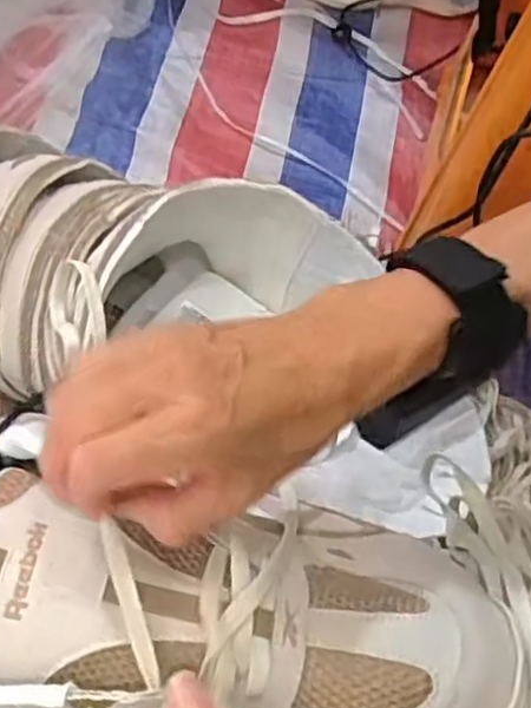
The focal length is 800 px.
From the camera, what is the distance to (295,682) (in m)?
0.32

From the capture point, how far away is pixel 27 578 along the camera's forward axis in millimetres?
323

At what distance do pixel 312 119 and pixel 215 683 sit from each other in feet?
2.25

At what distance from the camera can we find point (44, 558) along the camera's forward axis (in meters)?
0.33

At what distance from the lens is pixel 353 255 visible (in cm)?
50.6

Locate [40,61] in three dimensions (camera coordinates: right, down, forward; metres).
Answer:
(-0.242, -0.315, 0.831)

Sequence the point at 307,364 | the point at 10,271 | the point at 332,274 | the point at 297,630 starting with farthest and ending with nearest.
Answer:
the point at 332,274, the point at 10,271, the point at 297,630, the point at 307,364

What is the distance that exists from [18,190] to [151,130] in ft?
1.25

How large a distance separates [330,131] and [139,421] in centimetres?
67.3

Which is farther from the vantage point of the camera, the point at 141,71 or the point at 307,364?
the point at 141,71

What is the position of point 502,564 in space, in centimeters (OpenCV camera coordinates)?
(10.4, 9.2, 36.9)

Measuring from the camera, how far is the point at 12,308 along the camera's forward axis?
469 millimetres

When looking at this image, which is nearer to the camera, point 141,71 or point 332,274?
point 332,274

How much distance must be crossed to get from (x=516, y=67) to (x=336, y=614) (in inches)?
15.37

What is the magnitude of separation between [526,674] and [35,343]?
30.5cm

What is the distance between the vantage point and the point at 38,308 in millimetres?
465

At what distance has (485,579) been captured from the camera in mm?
365

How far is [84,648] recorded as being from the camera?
319 mm

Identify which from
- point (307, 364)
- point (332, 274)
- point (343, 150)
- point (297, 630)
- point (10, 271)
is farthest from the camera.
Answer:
point (343, 150)

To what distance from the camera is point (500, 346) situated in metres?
0.32

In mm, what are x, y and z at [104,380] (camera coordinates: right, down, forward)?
(-56, 9, 279)

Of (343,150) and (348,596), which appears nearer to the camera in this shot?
(348,596)

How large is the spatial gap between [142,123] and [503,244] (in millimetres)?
613
